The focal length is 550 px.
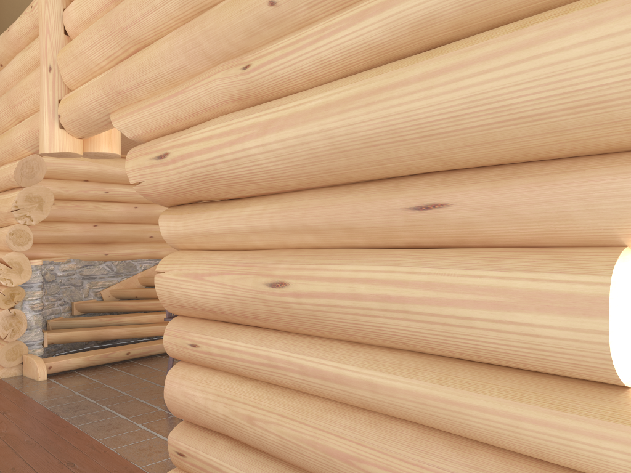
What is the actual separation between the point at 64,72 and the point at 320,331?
4.09 meters

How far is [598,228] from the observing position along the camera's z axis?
179 centimetres

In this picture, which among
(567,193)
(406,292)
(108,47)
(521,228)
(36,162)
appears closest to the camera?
(567,193)

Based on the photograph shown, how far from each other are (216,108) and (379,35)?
1381mm

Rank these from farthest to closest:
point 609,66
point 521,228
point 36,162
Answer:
point 36,162
point 521,228
point 609,66

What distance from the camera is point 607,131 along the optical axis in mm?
1730

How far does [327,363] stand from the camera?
258cm

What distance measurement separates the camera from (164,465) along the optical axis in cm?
412

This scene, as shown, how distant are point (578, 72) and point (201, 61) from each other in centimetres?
243

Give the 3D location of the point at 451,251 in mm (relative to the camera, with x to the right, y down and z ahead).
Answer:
(547, 61, 2192)

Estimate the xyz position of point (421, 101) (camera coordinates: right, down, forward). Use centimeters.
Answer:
(41, -52, 210)

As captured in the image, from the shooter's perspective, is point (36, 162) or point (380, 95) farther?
point (36, 162)

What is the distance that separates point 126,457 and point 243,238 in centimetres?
229

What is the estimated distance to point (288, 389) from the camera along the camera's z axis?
9.61ft

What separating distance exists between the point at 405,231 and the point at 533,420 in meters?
0.90

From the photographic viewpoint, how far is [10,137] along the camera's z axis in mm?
6500

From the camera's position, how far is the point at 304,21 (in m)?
2.80

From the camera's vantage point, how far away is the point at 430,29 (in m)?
2.23

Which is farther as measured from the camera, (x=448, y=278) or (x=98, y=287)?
(x=98, y=287)

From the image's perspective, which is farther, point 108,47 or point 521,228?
point 108,47

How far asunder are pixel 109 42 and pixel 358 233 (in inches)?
122

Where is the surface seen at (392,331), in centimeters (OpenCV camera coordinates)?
(32, 40, 228)

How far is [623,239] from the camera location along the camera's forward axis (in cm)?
176
